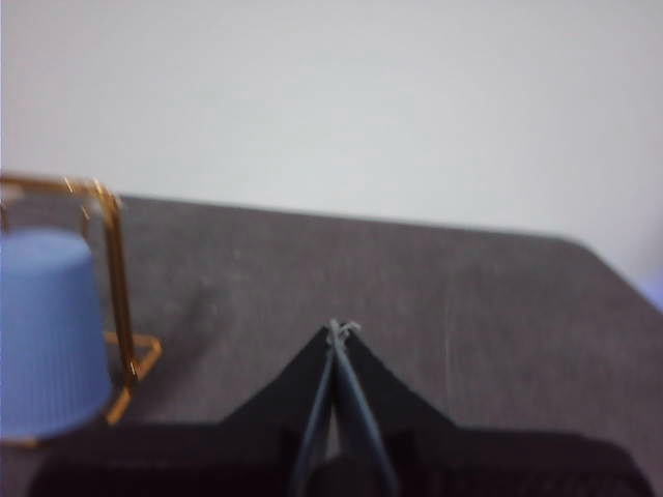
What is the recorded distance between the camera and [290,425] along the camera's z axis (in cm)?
7.7

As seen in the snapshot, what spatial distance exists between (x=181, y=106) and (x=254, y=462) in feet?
2.468

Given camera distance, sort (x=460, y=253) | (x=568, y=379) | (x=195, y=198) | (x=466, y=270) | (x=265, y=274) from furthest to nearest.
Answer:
(x=195, y=198), (x=460, y=253), (x=466, y=270), (x=265, y=274), (x=568, y=379)

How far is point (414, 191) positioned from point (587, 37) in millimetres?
335

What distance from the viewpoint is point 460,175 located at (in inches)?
30.74

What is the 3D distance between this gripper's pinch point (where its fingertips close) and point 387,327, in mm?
369

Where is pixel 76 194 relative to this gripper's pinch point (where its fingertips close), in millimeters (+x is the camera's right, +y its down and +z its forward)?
(-174, -61, 176)

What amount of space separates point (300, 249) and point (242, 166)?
0.676 feet

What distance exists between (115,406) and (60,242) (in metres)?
0.143

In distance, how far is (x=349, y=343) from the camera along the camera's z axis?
0.115 meters

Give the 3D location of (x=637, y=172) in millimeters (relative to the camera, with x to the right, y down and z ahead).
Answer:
(494, -124, 778)

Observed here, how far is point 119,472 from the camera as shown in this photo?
52 millimetres

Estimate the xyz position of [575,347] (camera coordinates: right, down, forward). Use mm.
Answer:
(250, 107, 499)

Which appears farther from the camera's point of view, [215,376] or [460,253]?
[460,253]

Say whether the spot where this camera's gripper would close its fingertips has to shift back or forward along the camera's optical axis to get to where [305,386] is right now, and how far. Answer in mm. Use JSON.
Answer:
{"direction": "back", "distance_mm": 41}

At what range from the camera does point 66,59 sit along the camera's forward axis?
2.269 ft

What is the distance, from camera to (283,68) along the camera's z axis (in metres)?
0.704

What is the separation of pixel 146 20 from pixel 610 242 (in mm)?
839

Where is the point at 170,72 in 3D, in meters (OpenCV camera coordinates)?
(-0.254, -0.261, 0.704)

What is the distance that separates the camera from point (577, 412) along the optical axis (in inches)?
15.98

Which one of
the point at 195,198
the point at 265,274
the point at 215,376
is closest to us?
the point at 215,376

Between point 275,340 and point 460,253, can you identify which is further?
point 460,253

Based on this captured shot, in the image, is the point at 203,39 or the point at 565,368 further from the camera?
the point at 203,39

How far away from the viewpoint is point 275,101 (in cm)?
72.6

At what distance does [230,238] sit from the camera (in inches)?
25.94

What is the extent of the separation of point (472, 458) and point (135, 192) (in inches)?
32.20

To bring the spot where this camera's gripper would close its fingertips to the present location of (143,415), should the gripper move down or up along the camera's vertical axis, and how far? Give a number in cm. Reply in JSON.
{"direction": "down", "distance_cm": 10.1}
